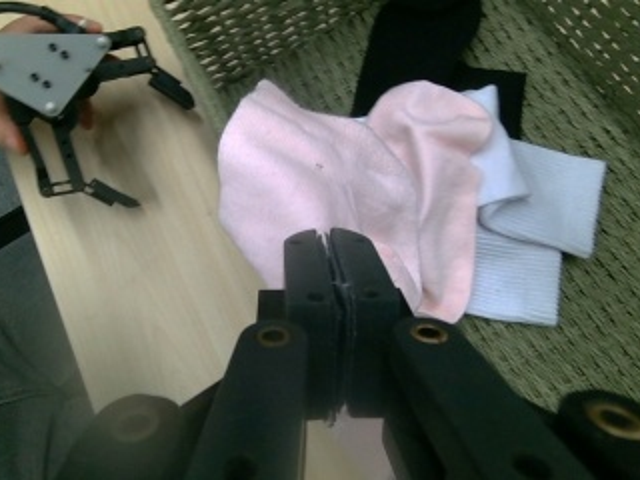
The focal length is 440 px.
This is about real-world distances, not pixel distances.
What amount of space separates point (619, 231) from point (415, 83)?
0.168m

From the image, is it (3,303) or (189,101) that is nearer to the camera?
(189,101)

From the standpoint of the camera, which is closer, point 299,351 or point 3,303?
point 299,351

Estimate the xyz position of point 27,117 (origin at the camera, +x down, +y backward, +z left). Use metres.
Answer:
(-0.087, -0.289, 0.207)

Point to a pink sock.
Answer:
(343, 191)

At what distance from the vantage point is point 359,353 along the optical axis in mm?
81

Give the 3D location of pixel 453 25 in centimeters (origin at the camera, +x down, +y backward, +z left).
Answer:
(-16.1, -33.3, -9.9)

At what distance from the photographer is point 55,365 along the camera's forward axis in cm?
44.4

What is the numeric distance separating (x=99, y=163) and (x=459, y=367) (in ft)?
1.256

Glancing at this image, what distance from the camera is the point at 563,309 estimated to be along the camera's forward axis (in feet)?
0.976

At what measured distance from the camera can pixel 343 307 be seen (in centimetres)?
8.6

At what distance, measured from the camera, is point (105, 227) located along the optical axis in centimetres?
35.5

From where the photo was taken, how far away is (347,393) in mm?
84

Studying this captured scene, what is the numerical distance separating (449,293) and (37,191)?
0.357 metres

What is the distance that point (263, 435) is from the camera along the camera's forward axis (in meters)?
0.051

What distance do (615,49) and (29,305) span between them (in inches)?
21.68

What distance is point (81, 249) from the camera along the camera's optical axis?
353 mm
